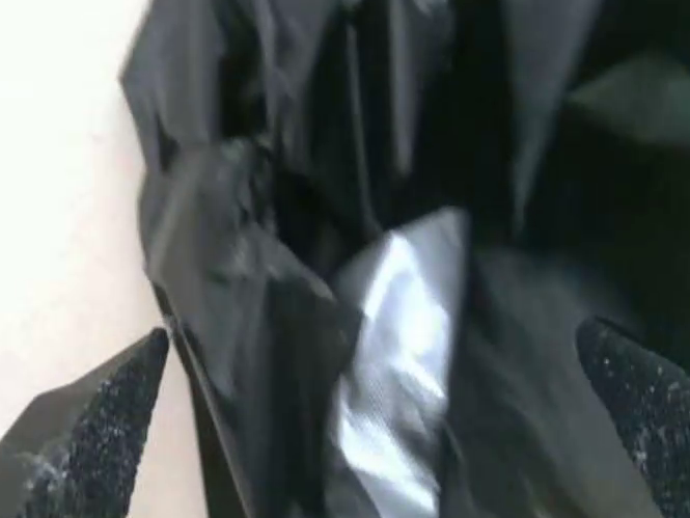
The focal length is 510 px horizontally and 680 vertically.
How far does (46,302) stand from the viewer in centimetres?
25.0

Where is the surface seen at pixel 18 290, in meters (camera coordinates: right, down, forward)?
(-0.162, 0.012, 0.245)

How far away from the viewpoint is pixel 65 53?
0.783ft

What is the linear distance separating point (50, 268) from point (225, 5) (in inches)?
5.52

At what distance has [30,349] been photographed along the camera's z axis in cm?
25.1

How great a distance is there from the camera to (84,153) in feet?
0.807

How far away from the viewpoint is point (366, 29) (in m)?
0.174

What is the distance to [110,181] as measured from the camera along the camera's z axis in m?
0.252

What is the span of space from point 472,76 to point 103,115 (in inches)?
6.98

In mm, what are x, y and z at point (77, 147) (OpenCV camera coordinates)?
(-131, -41, 244)

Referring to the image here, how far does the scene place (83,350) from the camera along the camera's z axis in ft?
0.853

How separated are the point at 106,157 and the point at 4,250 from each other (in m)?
0.059

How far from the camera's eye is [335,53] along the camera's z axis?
6.84 inches

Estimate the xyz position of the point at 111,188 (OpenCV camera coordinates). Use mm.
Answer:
(-118, -27, 253)

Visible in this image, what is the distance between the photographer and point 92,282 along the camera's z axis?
25.5cm
